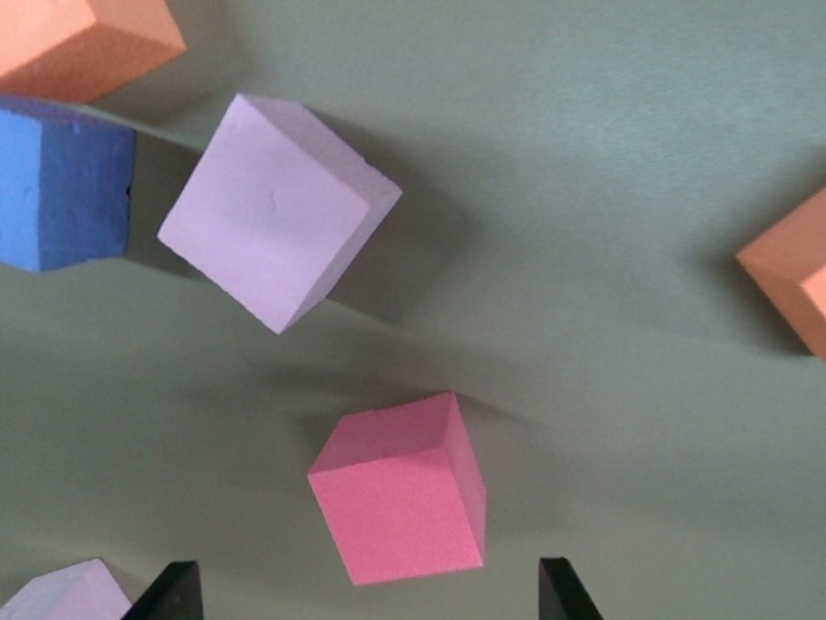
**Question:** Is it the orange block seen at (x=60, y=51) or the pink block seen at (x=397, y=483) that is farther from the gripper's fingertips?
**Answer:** orange block

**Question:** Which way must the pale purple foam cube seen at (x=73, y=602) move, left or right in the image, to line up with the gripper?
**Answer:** right

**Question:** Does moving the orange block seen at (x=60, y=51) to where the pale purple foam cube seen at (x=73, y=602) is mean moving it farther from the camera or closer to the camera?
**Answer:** farther

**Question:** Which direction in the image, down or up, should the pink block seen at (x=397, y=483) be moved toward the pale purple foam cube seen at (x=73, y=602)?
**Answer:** down

